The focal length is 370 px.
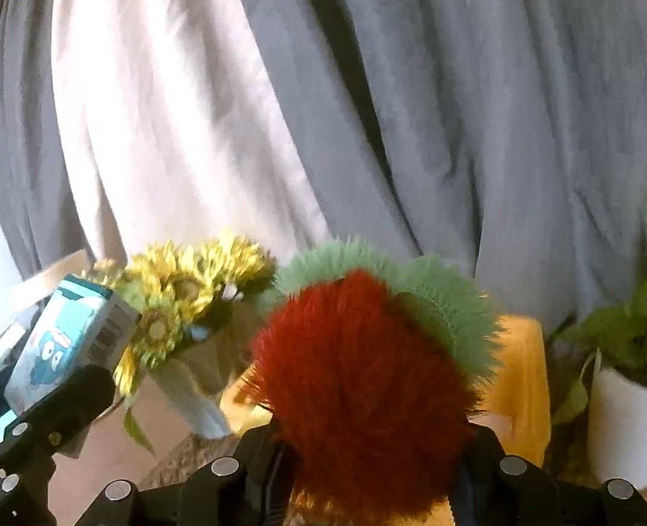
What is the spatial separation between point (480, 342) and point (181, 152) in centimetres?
55.4

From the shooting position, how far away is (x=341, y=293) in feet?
0.317

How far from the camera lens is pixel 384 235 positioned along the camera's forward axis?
1.404ft

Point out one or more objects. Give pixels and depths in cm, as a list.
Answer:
- pale vase [195,402]: 44.8 cm
- red fuzzy strawberry plush [363,396]: 7.7 cm

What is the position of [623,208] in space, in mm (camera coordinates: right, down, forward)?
(314, -67, 299)

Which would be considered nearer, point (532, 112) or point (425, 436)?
point (425, 436)

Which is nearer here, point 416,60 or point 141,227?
point 416,60

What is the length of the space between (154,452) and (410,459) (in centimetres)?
53.9

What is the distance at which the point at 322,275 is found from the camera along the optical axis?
11.5 centimetres

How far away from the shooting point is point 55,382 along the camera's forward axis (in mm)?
111

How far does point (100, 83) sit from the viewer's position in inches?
19.94

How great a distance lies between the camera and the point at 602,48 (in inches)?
9.60

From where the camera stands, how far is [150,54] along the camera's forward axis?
48.0cm

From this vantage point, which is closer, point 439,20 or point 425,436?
point 425,436

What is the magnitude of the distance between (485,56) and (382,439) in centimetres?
33.3

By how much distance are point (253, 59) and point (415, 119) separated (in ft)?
0.910

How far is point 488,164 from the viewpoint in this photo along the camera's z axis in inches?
12.60

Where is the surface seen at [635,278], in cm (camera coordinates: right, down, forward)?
(36.5, 0.9, 32.6)
